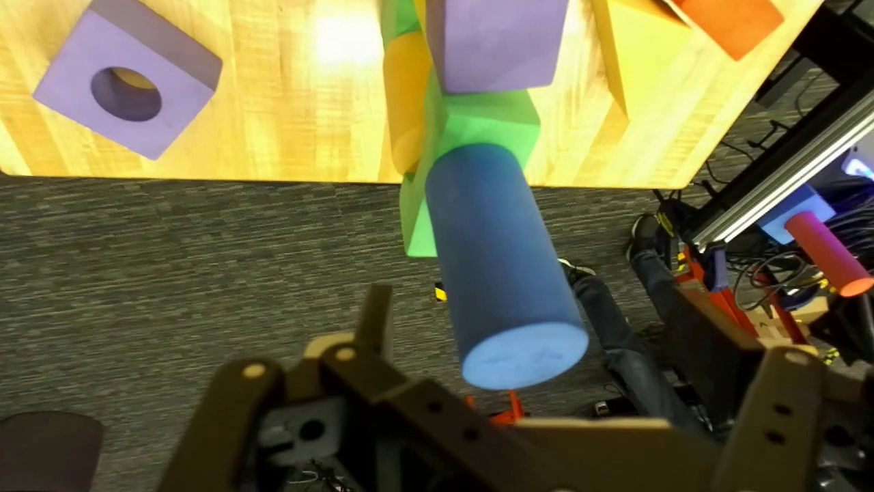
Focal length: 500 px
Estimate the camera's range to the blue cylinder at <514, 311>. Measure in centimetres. 13.9 cm
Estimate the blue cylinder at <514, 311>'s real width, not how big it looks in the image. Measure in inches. 1.5 in
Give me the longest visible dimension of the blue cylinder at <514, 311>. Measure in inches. 3.4 in
